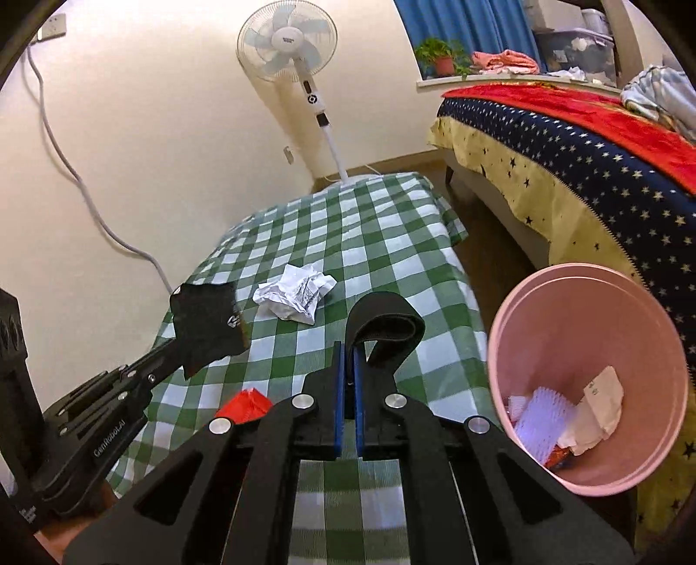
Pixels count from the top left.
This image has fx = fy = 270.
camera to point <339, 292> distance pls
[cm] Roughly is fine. Maybe 31 centimetres.
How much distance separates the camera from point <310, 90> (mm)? 1007 millimetres, roughly.
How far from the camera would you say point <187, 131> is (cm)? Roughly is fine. I'd estimate 51 centimetres.
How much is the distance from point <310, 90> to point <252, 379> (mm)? approx 1266 millimetres
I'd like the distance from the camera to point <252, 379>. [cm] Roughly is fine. Maybe 26 centimetres.
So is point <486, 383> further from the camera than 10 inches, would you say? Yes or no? no
